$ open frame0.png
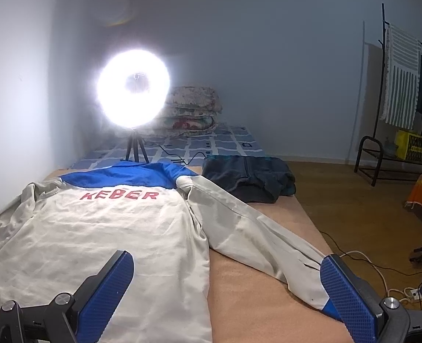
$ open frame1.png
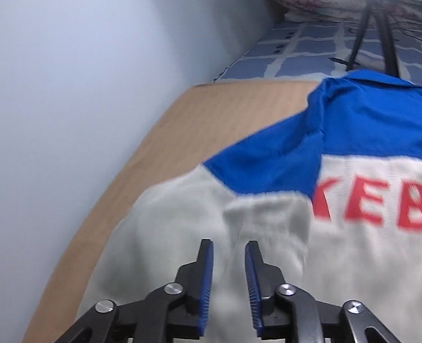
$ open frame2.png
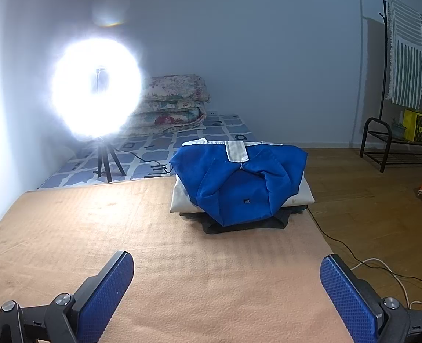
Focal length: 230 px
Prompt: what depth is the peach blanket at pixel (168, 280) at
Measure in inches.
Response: 14.9 in.

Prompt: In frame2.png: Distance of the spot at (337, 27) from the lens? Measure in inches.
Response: 54.1 in.

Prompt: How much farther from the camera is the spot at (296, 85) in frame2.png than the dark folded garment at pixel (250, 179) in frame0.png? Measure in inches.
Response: 39.0 in.

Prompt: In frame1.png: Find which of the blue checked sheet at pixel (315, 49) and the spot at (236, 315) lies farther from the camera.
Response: The blue checked sheet at pixel (315, 49).

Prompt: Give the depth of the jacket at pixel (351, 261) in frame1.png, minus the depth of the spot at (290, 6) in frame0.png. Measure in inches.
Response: -48.7 in.

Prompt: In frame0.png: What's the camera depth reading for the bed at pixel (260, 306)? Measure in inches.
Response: 12.3 in.

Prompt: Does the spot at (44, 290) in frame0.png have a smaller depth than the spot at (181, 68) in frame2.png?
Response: Yes.

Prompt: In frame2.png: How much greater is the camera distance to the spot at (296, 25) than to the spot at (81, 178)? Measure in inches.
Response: 22.1 in.

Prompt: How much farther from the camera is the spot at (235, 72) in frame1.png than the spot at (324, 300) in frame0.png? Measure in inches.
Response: 11.3 in.

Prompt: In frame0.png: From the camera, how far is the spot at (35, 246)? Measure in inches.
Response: 15.5 in.

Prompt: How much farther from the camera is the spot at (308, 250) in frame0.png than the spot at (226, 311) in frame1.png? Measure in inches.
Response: 8.6 in.

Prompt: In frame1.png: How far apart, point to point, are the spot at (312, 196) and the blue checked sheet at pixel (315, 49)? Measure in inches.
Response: 21.8 in.

